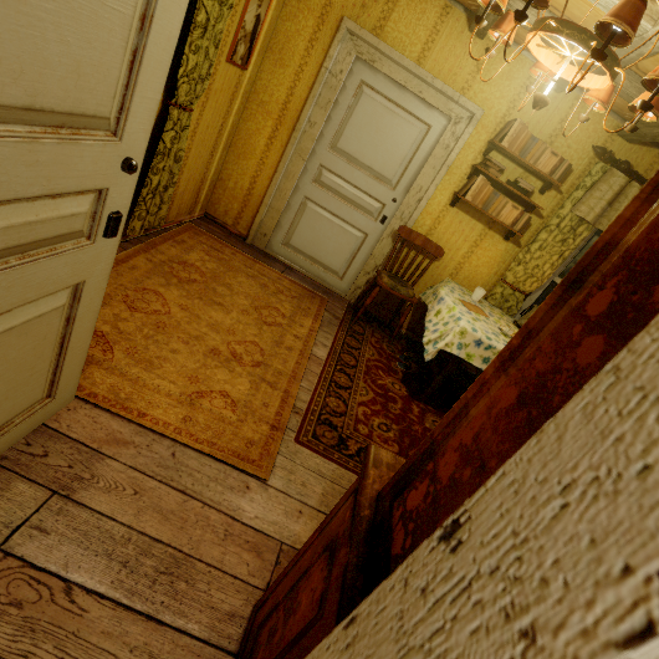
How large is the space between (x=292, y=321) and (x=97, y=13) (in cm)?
276

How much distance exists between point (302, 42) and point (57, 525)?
4.17m

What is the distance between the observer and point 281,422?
8.26 ft

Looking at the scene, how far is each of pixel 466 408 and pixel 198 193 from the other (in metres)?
4.06

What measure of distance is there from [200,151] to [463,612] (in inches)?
161

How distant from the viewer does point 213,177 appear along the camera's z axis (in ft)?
14.2

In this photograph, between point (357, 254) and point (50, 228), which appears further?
point (357, 254)

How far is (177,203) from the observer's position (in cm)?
390

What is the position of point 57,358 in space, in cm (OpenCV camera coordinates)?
(-108, 12, 167)

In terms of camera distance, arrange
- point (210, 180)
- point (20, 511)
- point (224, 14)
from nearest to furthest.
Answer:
point (20, 511)
point (224, 14)
point (210, 180)

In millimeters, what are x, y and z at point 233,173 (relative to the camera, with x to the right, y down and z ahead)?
(-1024, -1683, 4400)

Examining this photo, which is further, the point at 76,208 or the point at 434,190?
the point at 434,190

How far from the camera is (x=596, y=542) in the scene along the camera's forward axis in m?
0.31

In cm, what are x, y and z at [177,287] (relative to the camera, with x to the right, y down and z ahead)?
(-117, -32, 318)

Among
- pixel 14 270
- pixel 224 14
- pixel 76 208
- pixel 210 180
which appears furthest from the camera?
pixel 210 180

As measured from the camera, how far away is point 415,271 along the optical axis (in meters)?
4.30

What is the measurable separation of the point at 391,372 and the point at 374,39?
3058mm

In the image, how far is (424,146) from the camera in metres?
3.99

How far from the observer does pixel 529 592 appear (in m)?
0.35

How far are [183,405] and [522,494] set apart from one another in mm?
2110

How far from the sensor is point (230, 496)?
196cm

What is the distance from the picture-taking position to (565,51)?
1.85 meters

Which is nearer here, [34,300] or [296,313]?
[34,300]
